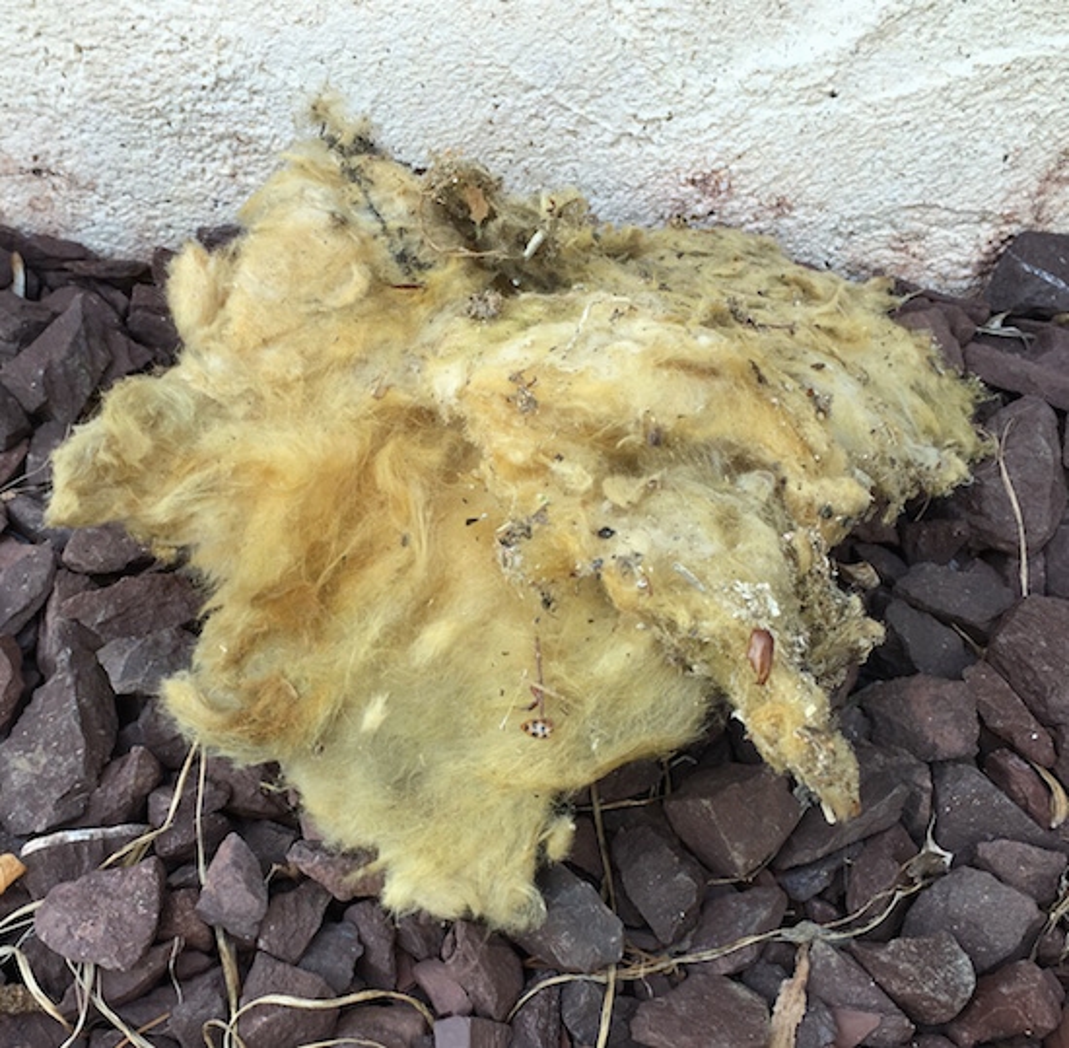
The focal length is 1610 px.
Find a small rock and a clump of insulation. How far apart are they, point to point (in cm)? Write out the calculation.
Small rock: pixel (976, 916), depth ≈ 49.3 cm
Clump of insulation: pixel (510, 504), depth ≈ 48.9 cm
Gap in the image plane ≈ 19.1 cm
Depth gap = 49.3 - 48.9 = 0.4 cm
Total distance = sqrt(gap in the image plane^2 + depth gap^2) = sqrt(19.1^2 + 0.4^2) = 19.1 cm
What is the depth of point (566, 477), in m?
0.474
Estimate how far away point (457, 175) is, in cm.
52.0
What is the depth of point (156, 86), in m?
0.588
